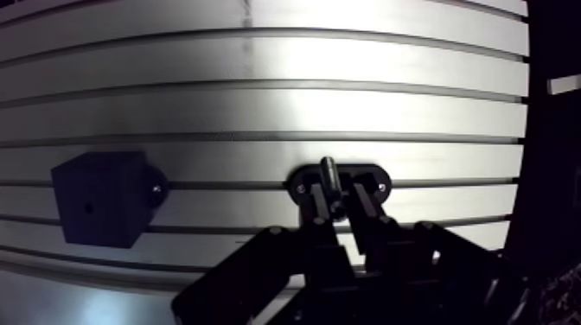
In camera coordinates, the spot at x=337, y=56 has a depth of 0.30 meters.
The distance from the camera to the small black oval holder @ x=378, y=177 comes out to 0.32 meters.
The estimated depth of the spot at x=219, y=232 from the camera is 0.35 meters.
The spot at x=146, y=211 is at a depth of 0.31 meters.
